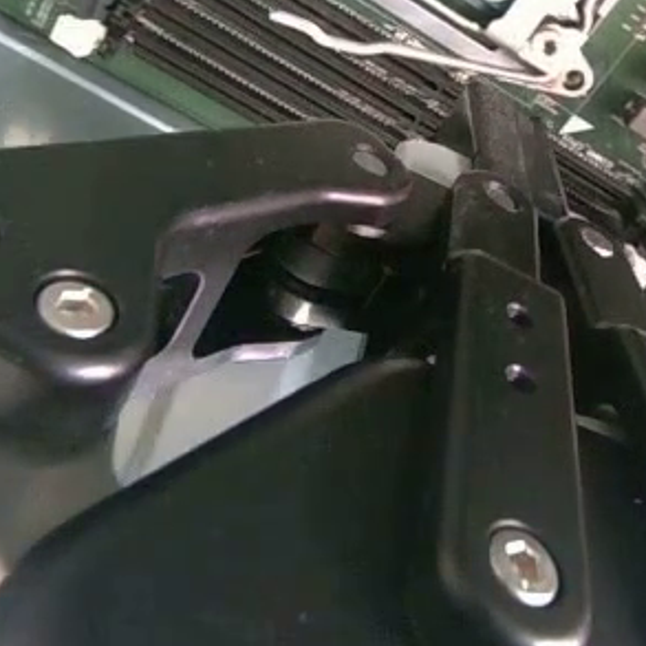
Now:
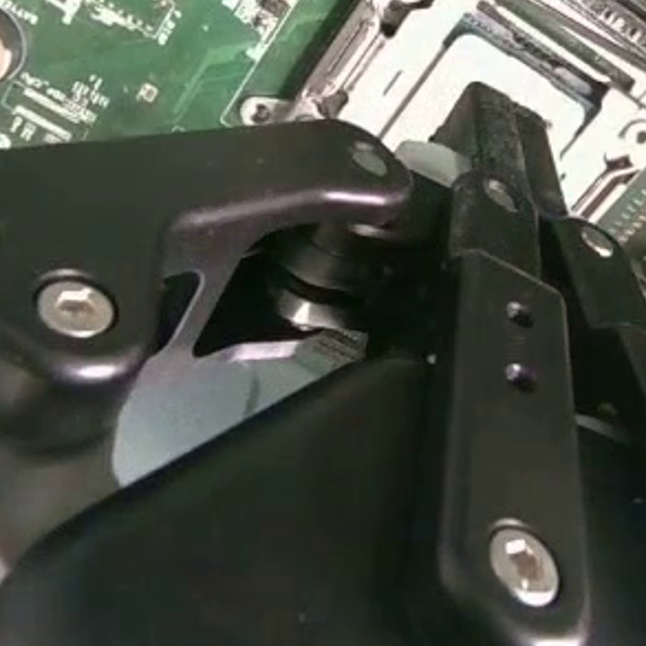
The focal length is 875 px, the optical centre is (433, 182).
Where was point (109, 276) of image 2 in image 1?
on the gripper
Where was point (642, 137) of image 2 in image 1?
out of view
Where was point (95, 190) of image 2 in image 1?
on the gripper
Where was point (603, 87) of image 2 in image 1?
out of view
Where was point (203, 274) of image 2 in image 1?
on the gripper
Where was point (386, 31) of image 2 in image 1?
out of view
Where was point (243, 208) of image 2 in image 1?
on the gripper
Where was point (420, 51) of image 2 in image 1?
out of view
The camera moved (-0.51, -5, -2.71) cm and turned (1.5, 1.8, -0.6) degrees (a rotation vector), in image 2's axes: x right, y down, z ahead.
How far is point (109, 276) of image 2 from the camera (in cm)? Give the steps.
Same point in image 1: it moves with the camera, so can't triangulate
Depth by eye ≈ 7.5 cm
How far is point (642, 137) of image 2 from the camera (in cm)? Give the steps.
Same point in image 1: out of view, so can't triangulate
Depth by eye ≈ 22.5 cm
